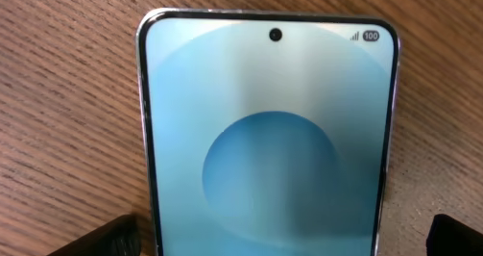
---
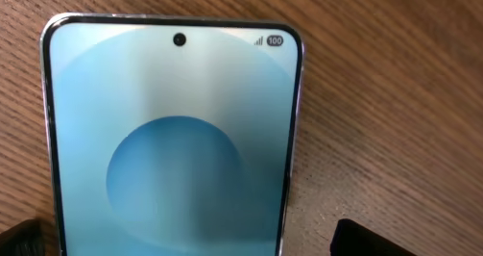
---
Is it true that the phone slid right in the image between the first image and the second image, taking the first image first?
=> No
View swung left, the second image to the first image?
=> Yes
